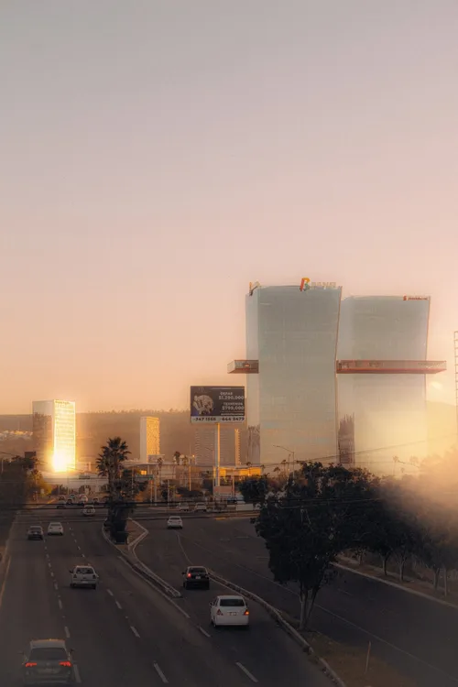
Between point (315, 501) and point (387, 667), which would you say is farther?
point (315, 501)

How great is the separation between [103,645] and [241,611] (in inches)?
331

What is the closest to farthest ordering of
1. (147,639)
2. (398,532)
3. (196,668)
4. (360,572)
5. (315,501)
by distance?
(196,668)
(147,639)
(315,501)
(398,532)
(360,572)

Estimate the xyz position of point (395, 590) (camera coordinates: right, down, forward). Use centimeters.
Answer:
(1188, 1764, 6200)

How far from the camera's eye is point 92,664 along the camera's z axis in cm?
3466

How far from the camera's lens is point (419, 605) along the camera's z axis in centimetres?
5484

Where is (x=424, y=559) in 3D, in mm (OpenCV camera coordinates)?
(13331, 14705, 59156)

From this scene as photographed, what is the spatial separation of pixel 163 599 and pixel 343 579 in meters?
18.3

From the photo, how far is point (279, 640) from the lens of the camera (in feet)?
136

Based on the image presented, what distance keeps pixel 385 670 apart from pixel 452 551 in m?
20.9

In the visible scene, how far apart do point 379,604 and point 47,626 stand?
878 inches

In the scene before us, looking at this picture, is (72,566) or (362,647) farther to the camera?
(72,566)

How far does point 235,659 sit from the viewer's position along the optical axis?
120ft

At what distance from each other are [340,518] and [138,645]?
48.6 ft

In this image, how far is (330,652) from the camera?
37.5 m

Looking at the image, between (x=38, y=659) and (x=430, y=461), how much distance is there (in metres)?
40.8

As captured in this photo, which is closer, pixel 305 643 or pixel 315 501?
pixel 305 643

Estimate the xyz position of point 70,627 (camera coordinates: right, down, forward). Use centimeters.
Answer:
(-803, 1442, 4412)

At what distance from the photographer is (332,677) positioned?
3294 cm

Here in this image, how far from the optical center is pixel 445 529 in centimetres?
5281

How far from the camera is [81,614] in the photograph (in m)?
48.7

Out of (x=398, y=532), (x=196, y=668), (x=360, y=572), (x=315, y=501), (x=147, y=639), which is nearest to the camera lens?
(x=196, y=668)

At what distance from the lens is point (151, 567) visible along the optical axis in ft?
248
